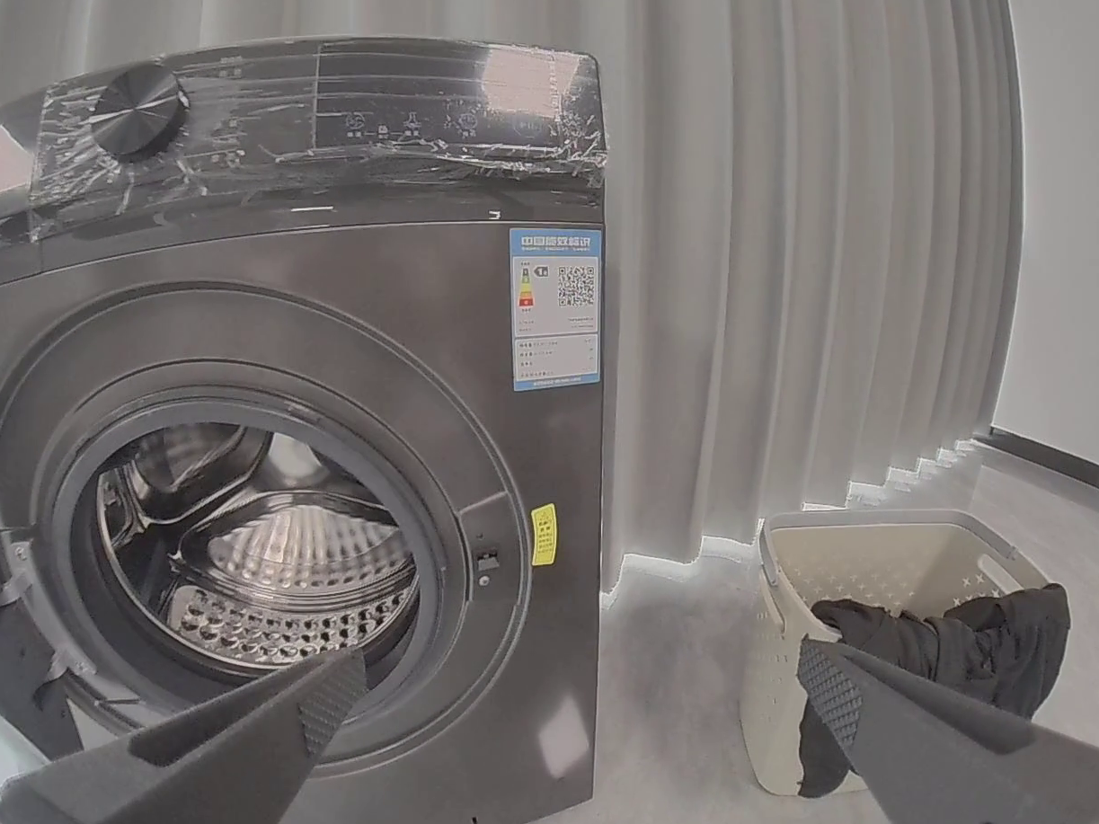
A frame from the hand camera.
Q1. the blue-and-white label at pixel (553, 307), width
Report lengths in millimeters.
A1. Roughly 62 mm.

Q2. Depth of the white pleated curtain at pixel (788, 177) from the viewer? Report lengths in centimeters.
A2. Roughly 83 cm.

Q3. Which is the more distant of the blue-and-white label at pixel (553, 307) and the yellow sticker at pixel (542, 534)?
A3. The yellow sticker.

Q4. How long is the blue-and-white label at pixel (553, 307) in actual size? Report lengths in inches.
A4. Roughly 4 in.

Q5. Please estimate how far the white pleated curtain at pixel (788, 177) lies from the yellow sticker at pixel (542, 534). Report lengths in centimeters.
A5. Roughly 88 cm.

